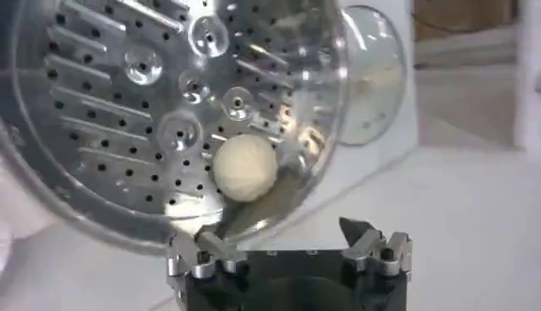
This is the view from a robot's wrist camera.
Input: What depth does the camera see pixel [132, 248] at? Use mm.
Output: Approximately 214mm.
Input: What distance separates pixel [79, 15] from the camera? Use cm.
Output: Its depth is about 22.6cm.
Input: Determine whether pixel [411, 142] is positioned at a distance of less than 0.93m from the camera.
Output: Yes.
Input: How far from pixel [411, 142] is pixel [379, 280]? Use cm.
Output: About 70.1cm apart.
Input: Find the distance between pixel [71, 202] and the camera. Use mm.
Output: It's roughly 200mm from the lens.
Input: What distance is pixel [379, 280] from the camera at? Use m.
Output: Somewhere near 0.123m.
